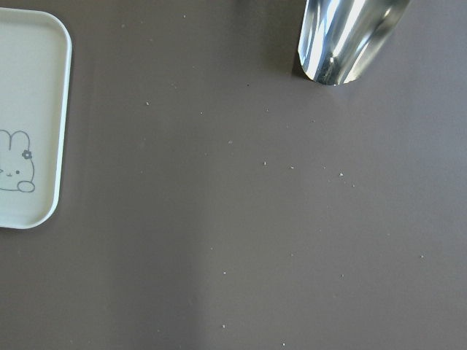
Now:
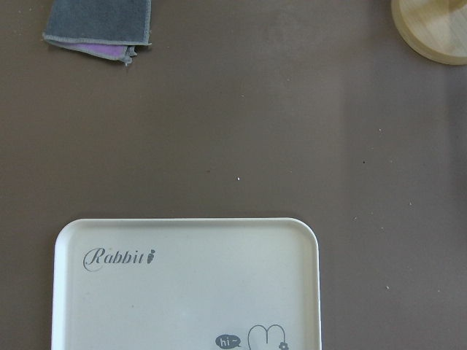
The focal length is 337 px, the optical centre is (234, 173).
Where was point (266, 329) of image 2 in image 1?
[10, 135]
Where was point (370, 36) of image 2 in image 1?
out of view
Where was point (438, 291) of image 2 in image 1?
[201, 112]
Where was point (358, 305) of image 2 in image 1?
[114, 119]
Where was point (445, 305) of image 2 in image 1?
[206, 127]
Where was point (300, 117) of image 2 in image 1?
out of view
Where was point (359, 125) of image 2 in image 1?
out of view
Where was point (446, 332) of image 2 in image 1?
[202, 155]
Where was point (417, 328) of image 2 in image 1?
[172, 148]
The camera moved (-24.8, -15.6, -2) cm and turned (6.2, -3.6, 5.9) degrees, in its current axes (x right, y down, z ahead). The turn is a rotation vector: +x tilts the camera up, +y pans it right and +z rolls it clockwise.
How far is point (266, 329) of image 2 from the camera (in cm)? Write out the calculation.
Match in image 1: (10, 135)
Lens distortion: small
With the camera's turn undone = (10, 135) rotated by (-6.2, 3.6, -5.9) degrees = (39, 193)
Parallax in x = 39 - 266 = -227 px
Pixels from centre = 39 - 234 = -195 px
Depth = (focal length · move right - pixels from centre · move ahead) / parallax = (337 · (-24.8) - (-195) · (-2)) / (-227) = (-8357.6 - 390) / (-227) = -8747.6 / (-227) = 38.5 cm
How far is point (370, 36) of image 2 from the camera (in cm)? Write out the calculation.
Match in image 1: out of view, so can't triangulate
Depth by eye ≈ 41.5 cm
